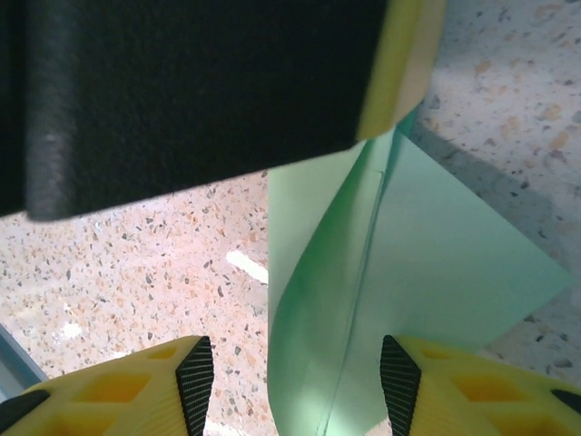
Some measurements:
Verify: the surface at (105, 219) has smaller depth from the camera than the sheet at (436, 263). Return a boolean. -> false
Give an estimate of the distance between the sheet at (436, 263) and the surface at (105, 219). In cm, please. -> about 14.3 cm
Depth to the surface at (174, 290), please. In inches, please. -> about 5.8 in
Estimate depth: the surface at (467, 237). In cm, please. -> about 9.5 cm
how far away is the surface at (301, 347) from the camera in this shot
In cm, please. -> about 11.7 cm
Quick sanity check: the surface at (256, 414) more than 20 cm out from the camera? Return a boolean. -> false
